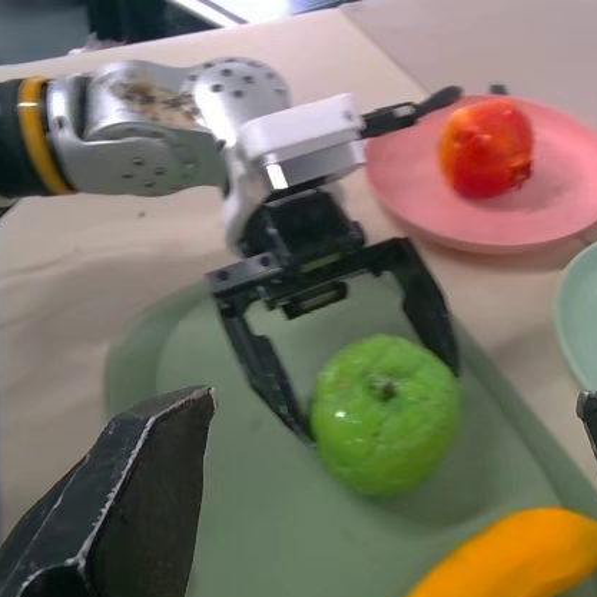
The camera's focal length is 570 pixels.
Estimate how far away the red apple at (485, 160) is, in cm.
39.8
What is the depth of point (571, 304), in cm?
35.0
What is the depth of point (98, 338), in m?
0.347
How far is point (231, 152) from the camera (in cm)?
26.9
